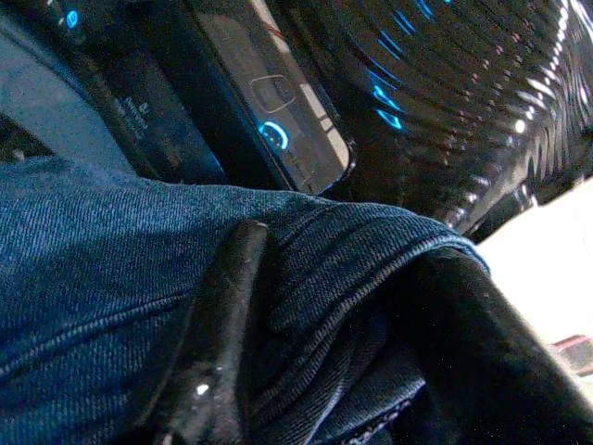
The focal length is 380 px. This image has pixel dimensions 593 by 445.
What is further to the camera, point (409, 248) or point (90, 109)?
point (90, 109)

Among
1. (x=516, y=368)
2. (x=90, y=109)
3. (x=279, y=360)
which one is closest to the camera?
(x=516, y=368)

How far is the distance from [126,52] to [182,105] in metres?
0.074

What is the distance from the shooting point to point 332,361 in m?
0.084

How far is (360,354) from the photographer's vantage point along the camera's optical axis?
0.087 m

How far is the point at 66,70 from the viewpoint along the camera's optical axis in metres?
0.391

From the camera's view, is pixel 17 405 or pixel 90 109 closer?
pixel 17 405

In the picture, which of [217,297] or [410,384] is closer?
[217,297]

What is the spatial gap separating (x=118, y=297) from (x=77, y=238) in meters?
0.023

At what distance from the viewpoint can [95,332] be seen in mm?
86

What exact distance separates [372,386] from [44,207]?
10.1 centimetres

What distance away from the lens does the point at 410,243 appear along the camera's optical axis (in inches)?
2.99

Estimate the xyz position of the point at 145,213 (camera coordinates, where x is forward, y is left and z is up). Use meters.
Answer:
(0.114, 0.045, 0.001)

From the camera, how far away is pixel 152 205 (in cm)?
11.7

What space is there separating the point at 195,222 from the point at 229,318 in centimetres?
5.8

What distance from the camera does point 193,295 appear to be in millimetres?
67

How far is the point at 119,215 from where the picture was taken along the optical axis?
11.1 cm

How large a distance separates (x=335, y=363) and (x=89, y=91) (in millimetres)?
418

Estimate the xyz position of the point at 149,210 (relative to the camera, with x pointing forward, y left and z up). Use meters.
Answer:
(0.115, 0.044, 0.002)

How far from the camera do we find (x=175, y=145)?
0.390 meters

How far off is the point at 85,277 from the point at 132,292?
1.3 centimetres

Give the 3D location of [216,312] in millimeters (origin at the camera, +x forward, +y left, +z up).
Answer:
(62, 13, -16)

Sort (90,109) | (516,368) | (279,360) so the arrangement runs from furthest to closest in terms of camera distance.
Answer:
(90,109) → (279,360) → (516,368)
